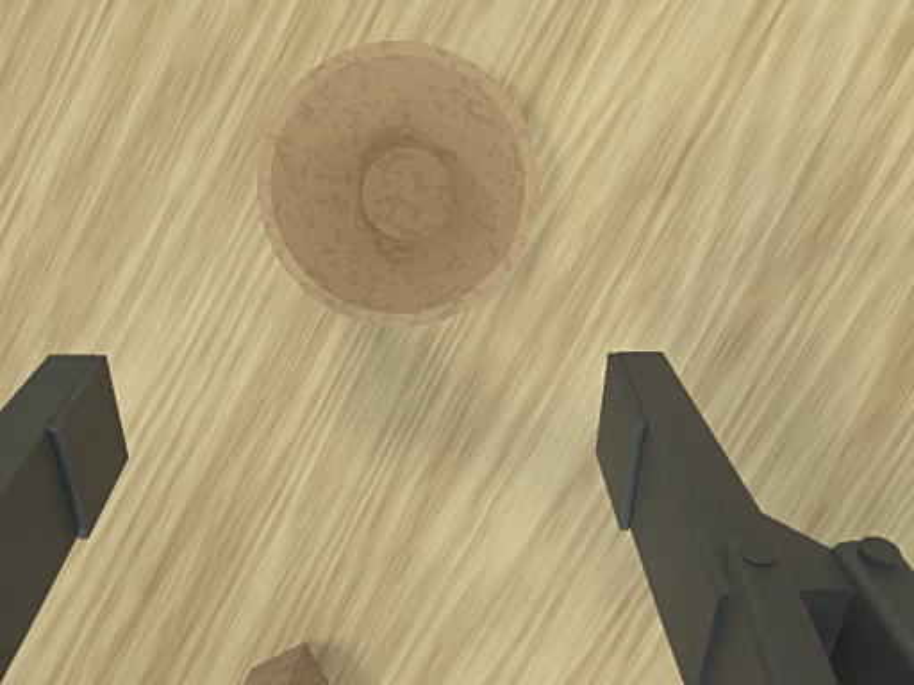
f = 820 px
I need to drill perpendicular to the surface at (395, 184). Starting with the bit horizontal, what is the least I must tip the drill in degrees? 90 degrees
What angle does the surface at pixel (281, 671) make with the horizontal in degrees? 90 degrees
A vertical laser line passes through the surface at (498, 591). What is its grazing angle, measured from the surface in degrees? 90 degrees
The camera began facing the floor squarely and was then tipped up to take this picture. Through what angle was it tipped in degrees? 7 degrees
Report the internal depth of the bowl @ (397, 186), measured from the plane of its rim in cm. 3.4 cm
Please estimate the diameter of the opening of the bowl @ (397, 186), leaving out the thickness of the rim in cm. 7.3 cm
